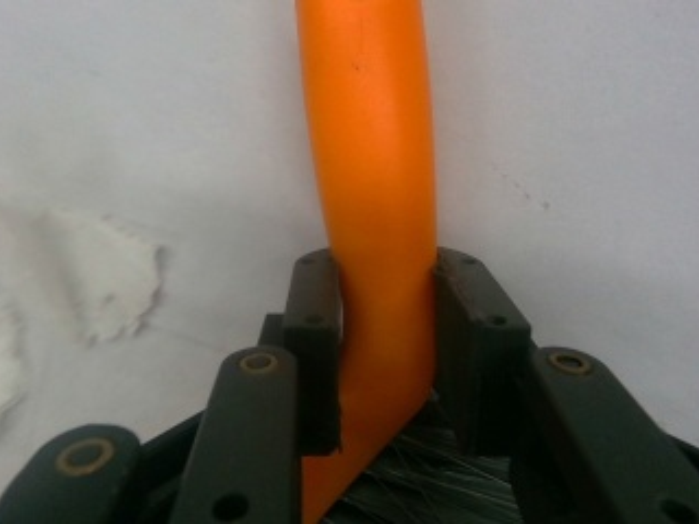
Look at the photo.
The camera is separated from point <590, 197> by 4 in.
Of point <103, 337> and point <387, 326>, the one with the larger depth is point <103, 337>.
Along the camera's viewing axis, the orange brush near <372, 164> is 3 in out.
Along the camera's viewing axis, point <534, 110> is 4 in out.
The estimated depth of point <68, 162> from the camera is 5 in.
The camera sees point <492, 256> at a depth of 4 in.
